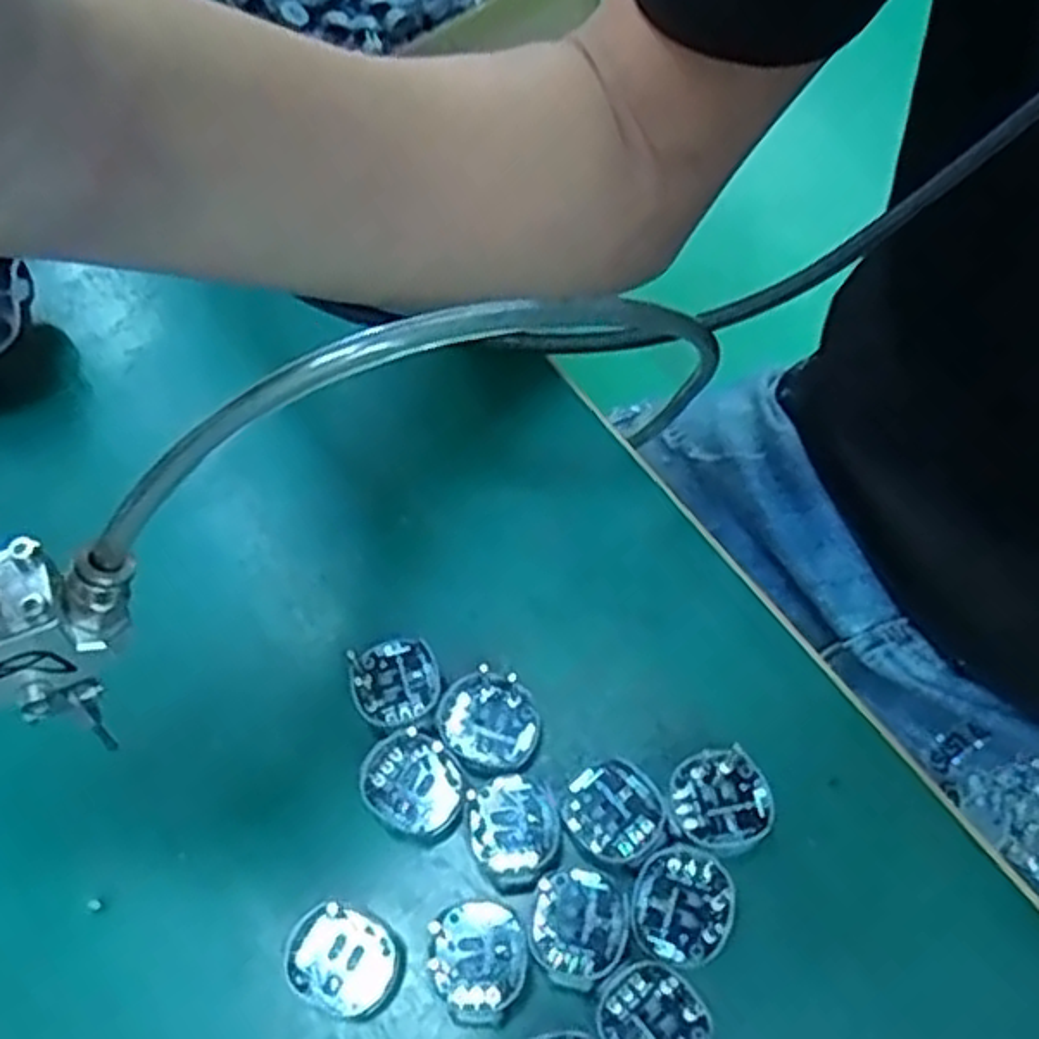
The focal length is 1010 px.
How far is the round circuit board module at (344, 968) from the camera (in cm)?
25.4
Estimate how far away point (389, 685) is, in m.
0.286
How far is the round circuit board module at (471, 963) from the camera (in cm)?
25.3
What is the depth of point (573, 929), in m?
0.253
